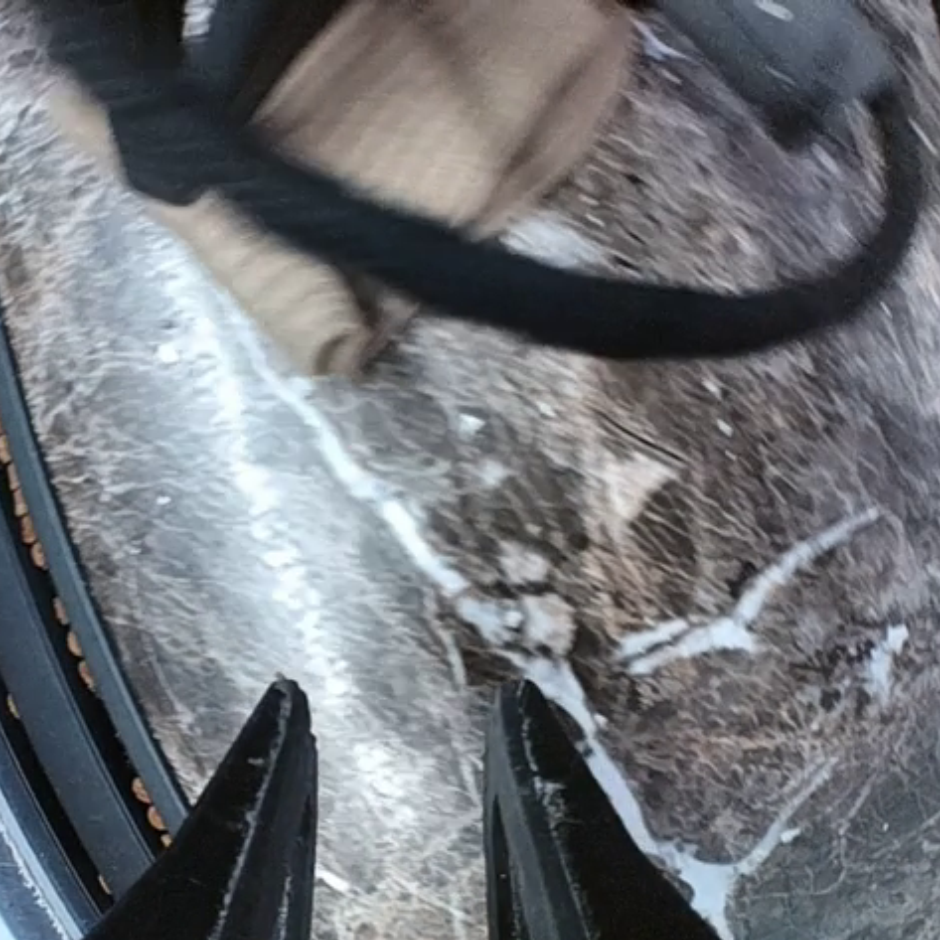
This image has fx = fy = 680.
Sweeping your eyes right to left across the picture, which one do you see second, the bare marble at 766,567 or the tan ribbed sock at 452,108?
the tan ribbed sock

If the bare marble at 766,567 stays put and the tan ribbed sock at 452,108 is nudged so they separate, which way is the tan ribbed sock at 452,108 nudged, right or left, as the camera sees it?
left

